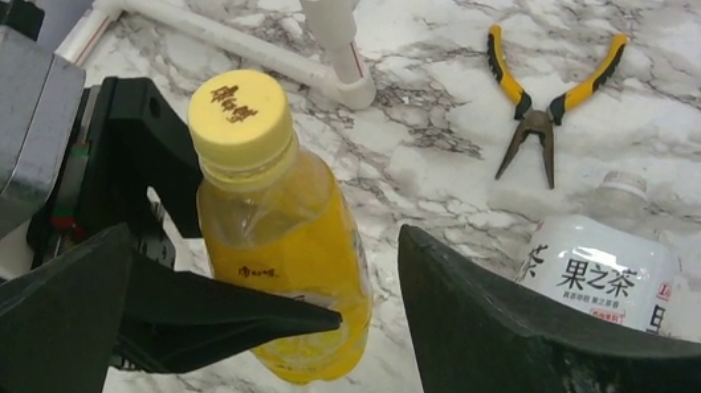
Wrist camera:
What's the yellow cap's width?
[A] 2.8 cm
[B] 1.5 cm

[A] 2.8 cm

